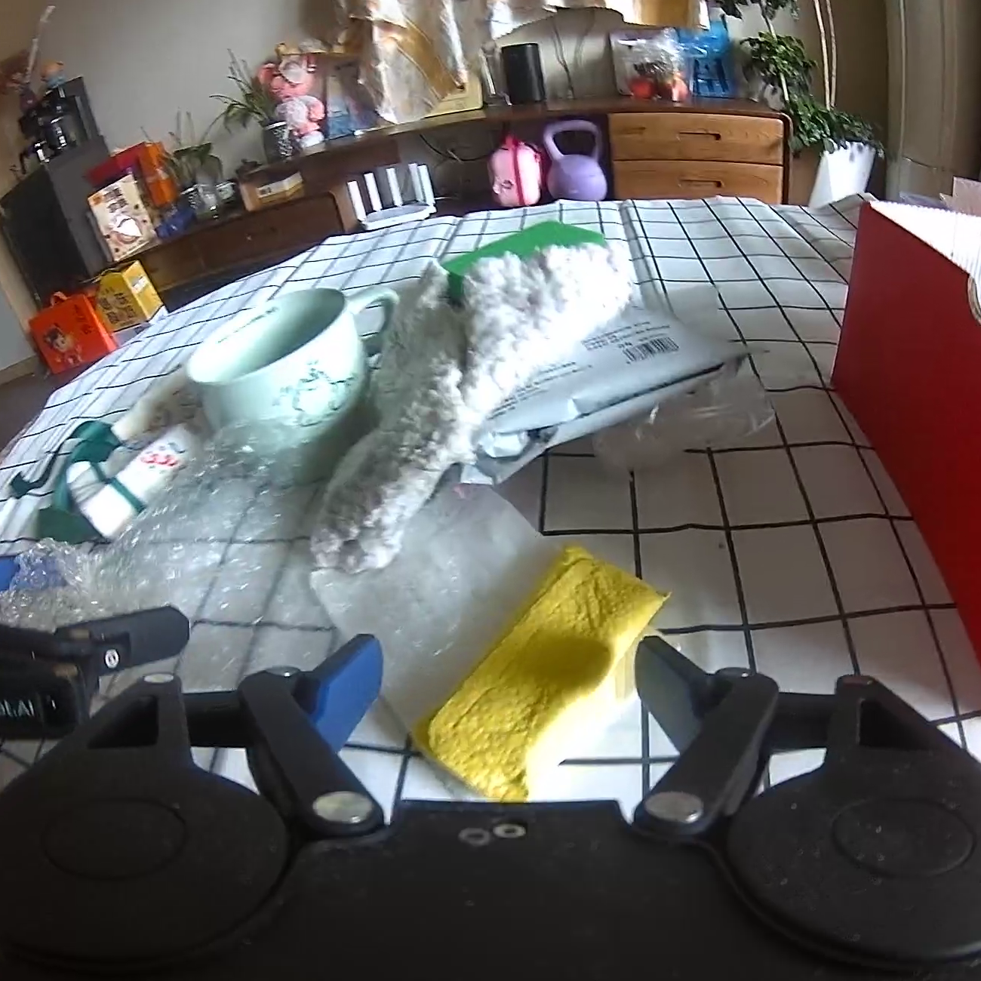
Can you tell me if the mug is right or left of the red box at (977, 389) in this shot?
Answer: Left.
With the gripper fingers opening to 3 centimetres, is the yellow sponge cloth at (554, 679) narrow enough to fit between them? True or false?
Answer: False.
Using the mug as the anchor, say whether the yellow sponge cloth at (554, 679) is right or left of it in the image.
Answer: Right.
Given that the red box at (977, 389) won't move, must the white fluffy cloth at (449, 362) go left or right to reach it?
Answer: Right.
